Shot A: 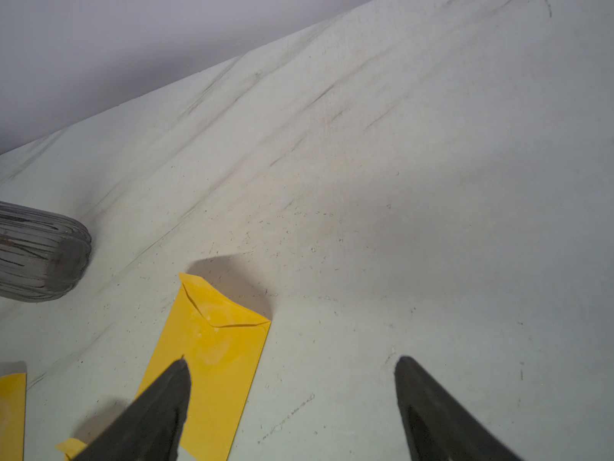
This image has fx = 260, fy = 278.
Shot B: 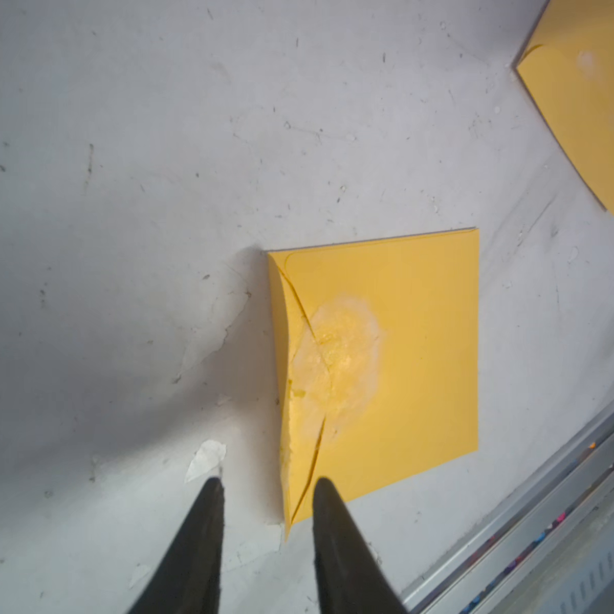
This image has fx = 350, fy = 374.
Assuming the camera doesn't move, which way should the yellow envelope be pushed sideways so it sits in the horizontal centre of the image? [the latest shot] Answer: left
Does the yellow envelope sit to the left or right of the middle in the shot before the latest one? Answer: left
